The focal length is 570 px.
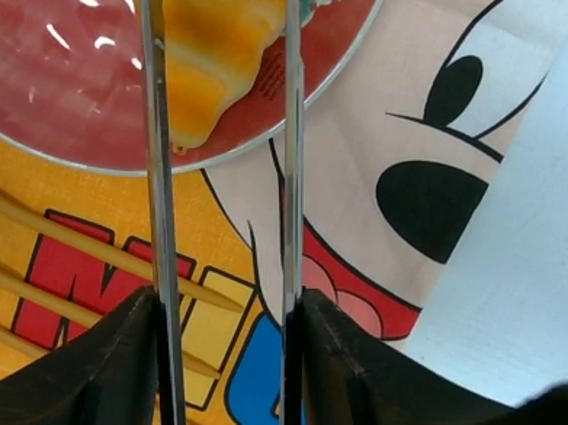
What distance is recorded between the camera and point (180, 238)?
267 mm

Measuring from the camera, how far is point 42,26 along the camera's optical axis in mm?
236

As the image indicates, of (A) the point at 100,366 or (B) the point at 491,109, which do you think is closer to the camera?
(A) the point at 100,366

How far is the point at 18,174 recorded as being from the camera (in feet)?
0.854

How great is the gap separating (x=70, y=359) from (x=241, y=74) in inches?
5.69

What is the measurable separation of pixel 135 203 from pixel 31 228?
0.177ft

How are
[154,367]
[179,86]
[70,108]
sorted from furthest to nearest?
1. [70,108]
2. [179,86]
3. [154,367]

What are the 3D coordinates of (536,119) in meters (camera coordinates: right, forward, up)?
(0.107, 0.253, 0.039)

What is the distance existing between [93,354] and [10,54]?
0.623 feet

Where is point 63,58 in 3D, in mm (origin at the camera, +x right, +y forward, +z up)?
(-95, 238, 66)

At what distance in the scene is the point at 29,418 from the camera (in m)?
0.061

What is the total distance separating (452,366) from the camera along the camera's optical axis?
0.914 ft

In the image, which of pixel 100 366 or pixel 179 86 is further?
pixel 179 86

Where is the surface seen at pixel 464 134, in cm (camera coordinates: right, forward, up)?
(7.7, 25.4, 3.4)

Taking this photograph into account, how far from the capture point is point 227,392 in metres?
0.285

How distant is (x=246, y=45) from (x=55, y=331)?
0.173 metres

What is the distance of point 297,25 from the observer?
8.54 inches

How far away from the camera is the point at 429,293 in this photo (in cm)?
27.0

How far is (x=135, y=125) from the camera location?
23.9 cm

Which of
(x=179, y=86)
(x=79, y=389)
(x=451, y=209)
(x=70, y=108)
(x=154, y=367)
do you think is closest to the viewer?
(x=79, y=389)

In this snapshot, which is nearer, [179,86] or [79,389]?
[79,389]

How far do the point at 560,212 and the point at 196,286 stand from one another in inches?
6.55

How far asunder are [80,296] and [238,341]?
0.081 m
